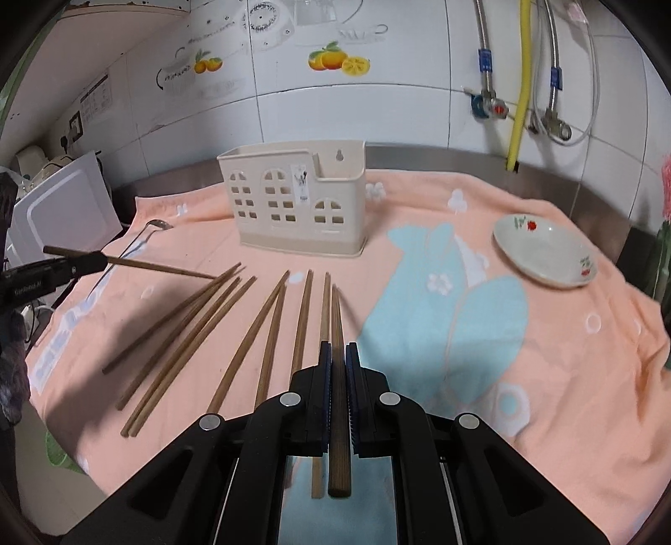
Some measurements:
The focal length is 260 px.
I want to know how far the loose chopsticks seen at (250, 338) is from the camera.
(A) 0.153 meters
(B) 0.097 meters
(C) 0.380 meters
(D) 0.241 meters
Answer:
D
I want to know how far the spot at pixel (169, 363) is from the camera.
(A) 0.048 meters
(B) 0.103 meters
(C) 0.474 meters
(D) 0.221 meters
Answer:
D
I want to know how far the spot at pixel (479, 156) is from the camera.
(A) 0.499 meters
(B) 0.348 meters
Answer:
B
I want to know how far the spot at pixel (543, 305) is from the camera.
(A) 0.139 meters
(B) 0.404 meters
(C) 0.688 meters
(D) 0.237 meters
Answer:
D
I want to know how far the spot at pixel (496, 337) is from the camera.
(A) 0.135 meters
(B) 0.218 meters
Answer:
B
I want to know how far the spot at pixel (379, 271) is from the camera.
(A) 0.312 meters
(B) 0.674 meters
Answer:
A
